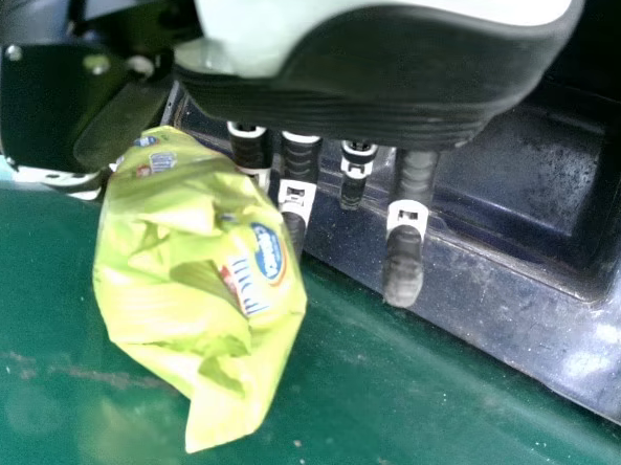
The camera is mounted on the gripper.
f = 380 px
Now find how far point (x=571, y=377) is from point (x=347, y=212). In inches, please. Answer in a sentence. The 3D distance between point (x=347, y=212) and point (x=571, y=377) comes to 5 in.
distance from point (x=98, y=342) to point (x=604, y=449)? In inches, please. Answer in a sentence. The straight-line distance between point (x=98, y=342) and point (x=604, y=449) is 6 in.
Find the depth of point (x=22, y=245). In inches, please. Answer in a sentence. Point (x=22, y=245) is at a depth of 4 in.
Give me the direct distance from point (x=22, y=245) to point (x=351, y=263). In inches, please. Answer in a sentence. Measured in 3D, the distance from point (x=22, y=245) to point (x=351, y=263) is 6 in.
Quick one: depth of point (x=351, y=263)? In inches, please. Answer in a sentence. The depth of point (x=351, y=263) is 7 in.
